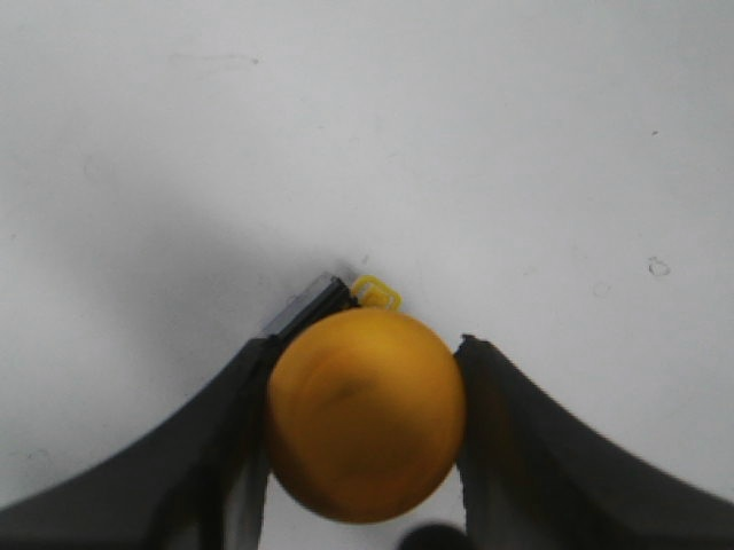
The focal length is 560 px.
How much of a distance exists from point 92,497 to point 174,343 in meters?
0.102

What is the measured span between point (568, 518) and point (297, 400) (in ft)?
0.161

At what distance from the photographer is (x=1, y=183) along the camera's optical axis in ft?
0.506

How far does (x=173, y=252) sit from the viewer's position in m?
0.165

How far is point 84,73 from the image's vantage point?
0.159 meters

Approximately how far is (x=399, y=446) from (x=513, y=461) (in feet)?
0.073

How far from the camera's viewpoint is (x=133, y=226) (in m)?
0.162

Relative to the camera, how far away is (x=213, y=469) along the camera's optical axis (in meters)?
0.078

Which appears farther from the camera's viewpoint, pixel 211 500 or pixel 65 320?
pixel 65 320

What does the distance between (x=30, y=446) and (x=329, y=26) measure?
5.86 inches

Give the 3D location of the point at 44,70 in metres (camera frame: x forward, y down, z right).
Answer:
(0.157, -0.050, -0.089)

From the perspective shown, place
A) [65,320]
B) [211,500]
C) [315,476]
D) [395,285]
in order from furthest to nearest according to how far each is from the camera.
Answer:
[395,285] → [65,320] → [315,476] → [211,500]

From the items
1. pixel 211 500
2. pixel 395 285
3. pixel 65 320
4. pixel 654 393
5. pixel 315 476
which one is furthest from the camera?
pixel 654 393

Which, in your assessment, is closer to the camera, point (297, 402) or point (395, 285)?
point (297, 402)

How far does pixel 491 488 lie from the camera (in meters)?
0.100

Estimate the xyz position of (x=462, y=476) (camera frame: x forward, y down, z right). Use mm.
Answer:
(118, 47, 20)

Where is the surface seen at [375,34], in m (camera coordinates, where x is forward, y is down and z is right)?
(0.178, -0.068, 0.002)

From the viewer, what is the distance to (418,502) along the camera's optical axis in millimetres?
106

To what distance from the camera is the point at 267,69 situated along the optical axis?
0.560ft

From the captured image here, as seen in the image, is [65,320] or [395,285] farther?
[395,285]

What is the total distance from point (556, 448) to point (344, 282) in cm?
10.5

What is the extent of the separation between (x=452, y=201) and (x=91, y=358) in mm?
118

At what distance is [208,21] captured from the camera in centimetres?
16.7
